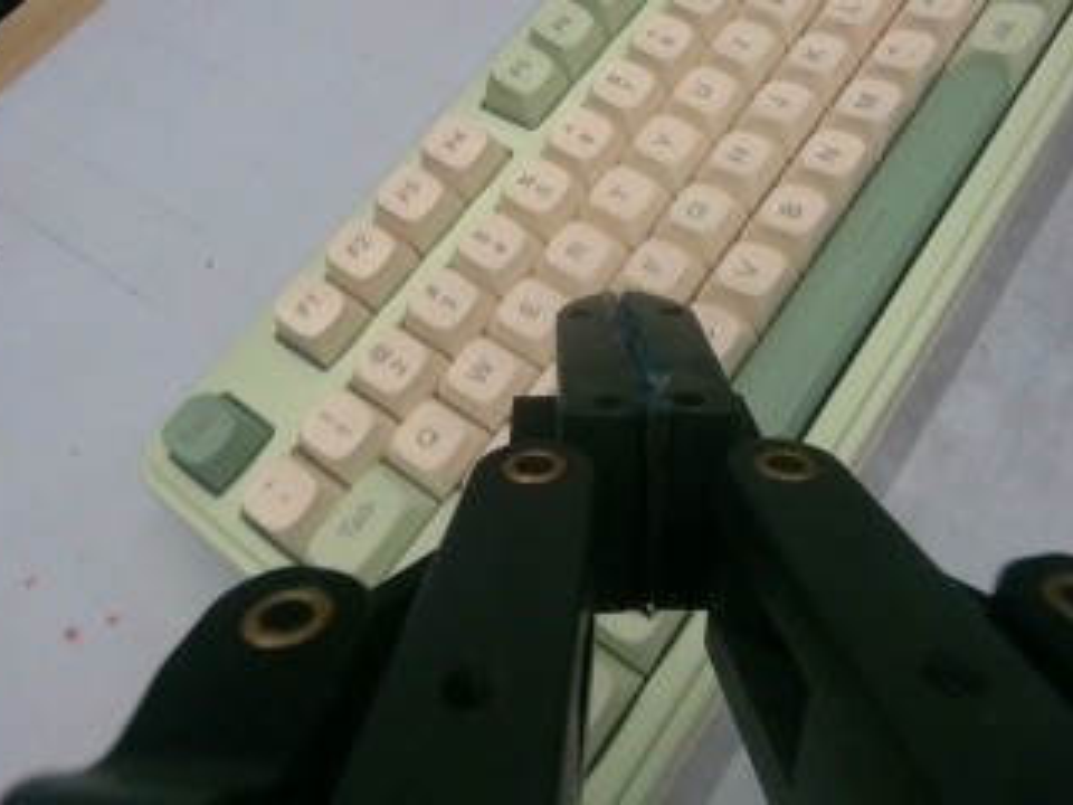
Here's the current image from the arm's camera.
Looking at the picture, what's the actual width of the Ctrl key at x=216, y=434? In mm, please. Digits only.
20

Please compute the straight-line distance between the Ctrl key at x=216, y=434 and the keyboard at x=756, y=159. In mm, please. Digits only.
142

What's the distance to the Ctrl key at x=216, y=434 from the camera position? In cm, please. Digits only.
16.4

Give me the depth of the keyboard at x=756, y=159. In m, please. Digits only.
0.176

